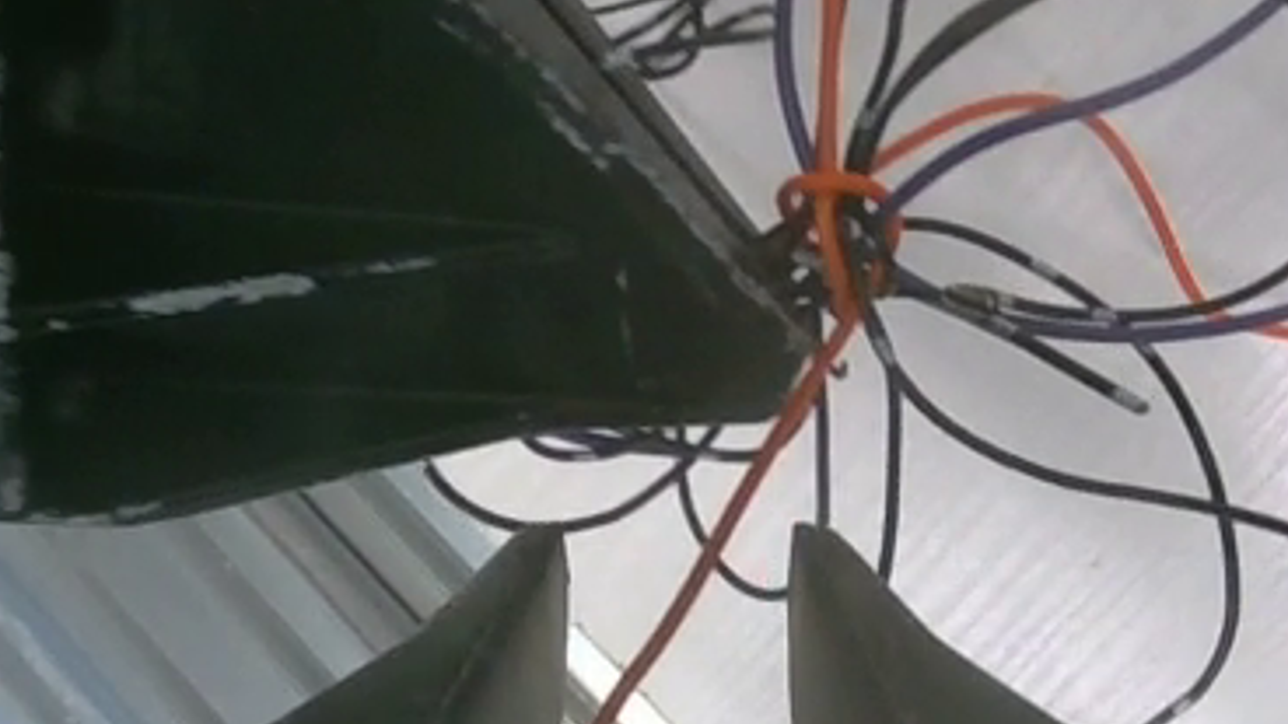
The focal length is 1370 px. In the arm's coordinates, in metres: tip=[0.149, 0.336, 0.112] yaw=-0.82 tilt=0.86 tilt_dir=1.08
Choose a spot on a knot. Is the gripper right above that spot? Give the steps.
Knot: at (834, 190)
Where the gripper would land: (873, 470)
Error right in the image ≈ 0.018 m (measured parallel to the ground, though from here the point appears left of the landing spot)
Error up in the image ≈ 0.042 m
Image right, in the arm's axes = (cos(yaw), sin(yaw)) = (cos(-0.82), sin(-0.82)) = (0.682, -0.731)
Image up, in the arm's axes = (-sin(yaw), cos(yaw)) = (0.731, 0.682)
Move = error right × image right + error up × image up = 0.018 × (0.682, -0.731) + 0.042 × (0.731, 0.682) = (0.043, 0.015) m
Target = tip + move = (0.149, 0.336) + (0.043, 0.015) = (0.192, 0.351) m
Distance to move = √(0.043² + 0.015²) = 0.046 m
Lined up (within 0.02 m)? 0.046 ≥ 0.02, so no
